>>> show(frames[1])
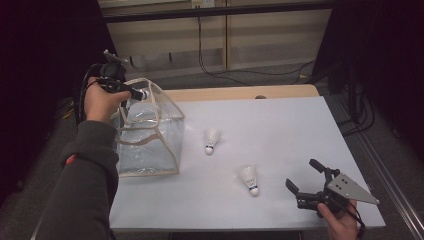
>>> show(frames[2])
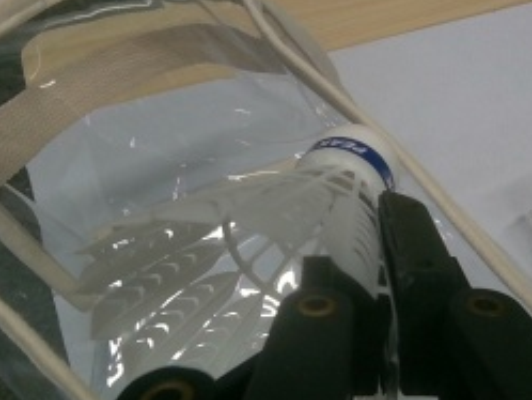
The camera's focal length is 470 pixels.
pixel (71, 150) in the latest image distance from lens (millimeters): 355
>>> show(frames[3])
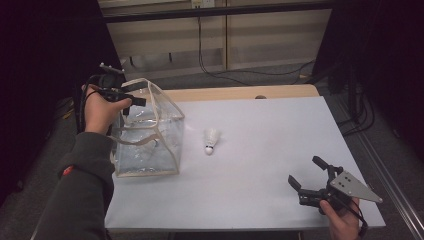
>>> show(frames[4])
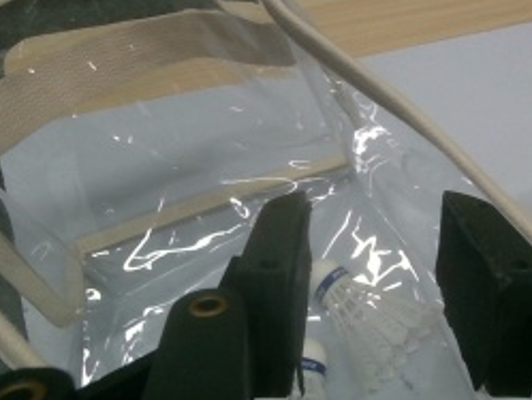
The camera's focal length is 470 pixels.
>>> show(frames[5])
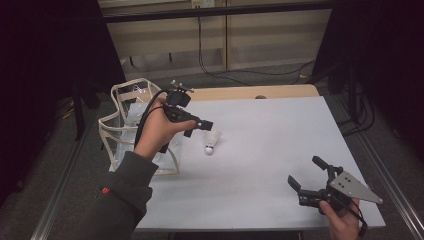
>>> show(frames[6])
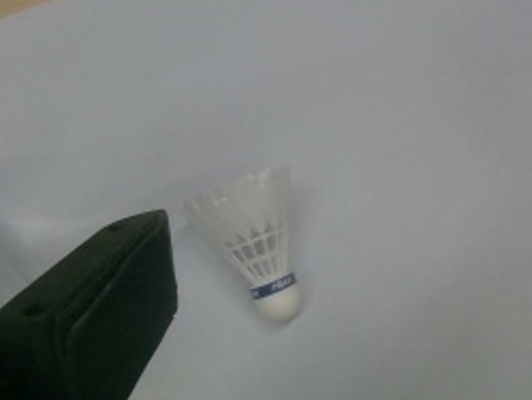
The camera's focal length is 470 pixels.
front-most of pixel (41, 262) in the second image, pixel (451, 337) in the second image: pixel (451, 337) in the second image
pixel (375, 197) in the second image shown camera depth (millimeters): 131
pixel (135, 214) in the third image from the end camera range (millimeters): 319
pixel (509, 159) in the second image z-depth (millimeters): 345
